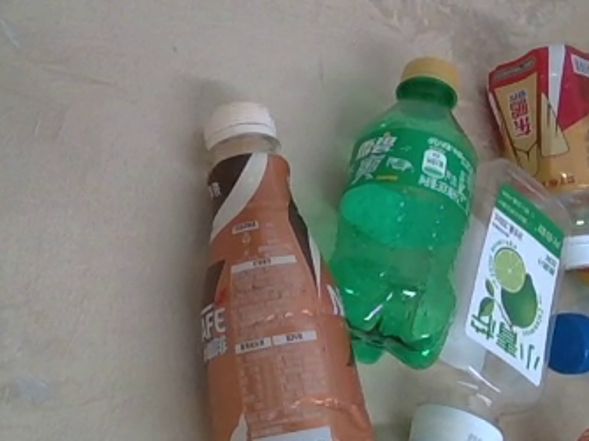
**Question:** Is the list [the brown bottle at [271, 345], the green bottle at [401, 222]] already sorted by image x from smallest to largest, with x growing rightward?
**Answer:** yes

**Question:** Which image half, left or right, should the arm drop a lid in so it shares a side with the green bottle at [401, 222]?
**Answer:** right

